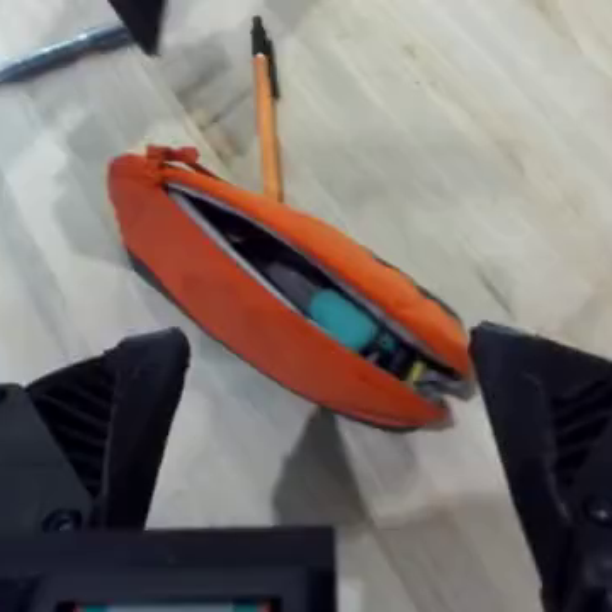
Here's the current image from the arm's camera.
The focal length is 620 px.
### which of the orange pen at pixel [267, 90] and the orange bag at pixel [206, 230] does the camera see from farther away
the orange pen

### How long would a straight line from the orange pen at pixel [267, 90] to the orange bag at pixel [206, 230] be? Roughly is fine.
16 centimetres

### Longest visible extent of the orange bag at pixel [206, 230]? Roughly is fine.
22 centimetres

